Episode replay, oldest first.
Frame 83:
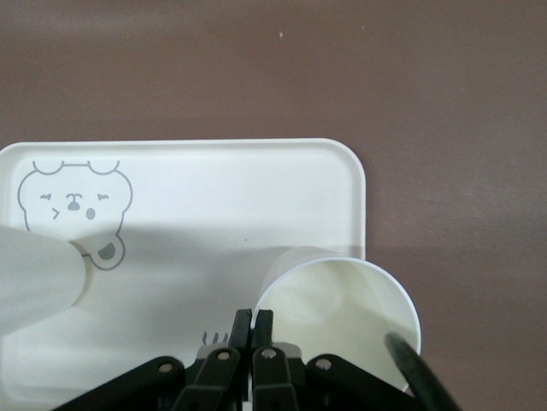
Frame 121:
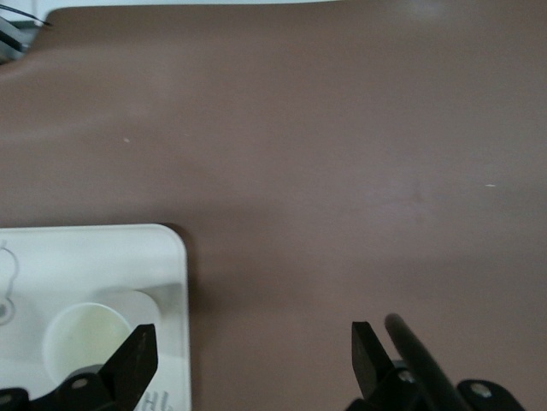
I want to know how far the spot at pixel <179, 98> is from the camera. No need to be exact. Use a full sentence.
The camera is separated from the spot at pixel <179, 98> by 35 centimetres.
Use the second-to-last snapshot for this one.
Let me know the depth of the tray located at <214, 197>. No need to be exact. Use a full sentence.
Measured from the camera, the tray located at <214, 197> is 26 centimetres away.
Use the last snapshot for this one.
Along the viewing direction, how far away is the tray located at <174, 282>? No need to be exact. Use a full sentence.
Seen from the camera, the tray located at <174, 282> lies at a depth of 34 centimetres.
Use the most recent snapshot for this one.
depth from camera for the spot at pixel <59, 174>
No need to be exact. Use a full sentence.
The photo places the spot at pixel <59, 174> at a depth of 35 centimetres.
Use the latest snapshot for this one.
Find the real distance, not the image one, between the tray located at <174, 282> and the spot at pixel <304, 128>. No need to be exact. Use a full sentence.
The segment joining the tray located at <174, 282> and the spot at pixel <304, 128> has a length of 21 centimetres.
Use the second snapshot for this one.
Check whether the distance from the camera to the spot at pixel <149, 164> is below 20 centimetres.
nope
